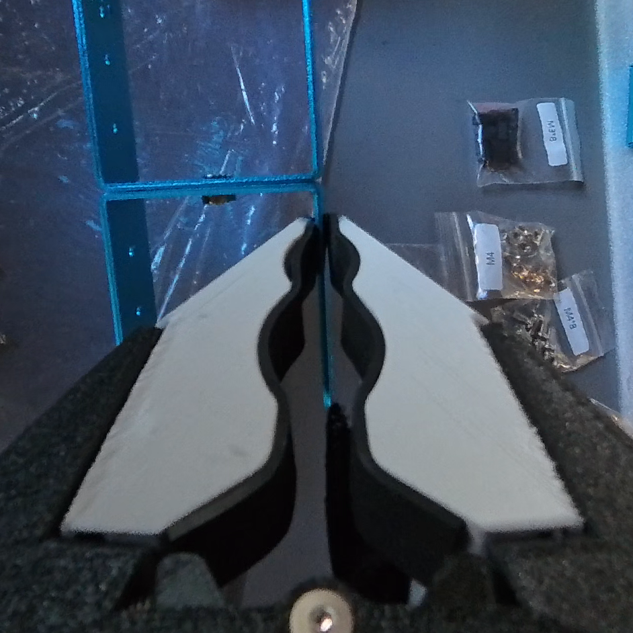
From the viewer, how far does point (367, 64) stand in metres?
0.22

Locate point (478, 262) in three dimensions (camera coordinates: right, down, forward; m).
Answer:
(0.070, -0.025, 0.229)

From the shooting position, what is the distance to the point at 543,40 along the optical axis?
9.77 inches

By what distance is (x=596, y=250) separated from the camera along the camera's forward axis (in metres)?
0.26

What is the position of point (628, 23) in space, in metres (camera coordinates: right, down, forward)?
(0.158, -0.150, 0.260)

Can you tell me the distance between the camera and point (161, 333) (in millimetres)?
95

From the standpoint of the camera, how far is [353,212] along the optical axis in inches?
8.72

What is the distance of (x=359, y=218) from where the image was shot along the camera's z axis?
0.22 metres

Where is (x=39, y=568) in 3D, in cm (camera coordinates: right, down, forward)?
(-3.0, 2.7, 6.3)

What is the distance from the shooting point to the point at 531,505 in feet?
0.22

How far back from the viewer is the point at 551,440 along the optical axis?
75 millimetres

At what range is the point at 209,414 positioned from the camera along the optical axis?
0.263 ft
